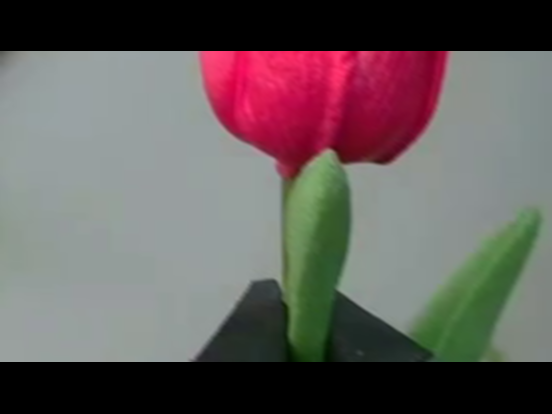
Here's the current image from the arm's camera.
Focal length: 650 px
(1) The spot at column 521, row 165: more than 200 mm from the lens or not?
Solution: Yes.
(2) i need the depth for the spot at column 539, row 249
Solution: Around 352 mm.
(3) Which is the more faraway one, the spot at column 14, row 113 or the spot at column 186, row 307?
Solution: The spot at column 14, row 113.
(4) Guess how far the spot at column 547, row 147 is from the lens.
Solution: Around 368 mm.
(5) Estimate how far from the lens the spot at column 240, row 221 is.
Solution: Around 381 mm.
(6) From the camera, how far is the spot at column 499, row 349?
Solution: Around 338 mm.
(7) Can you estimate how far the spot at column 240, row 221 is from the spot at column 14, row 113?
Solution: Around 182 mm.
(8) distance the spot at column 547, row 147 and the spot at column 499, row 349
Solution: Around 115 mm.
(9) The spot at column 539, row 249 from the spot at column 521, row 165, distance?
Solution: Around 48 mm.
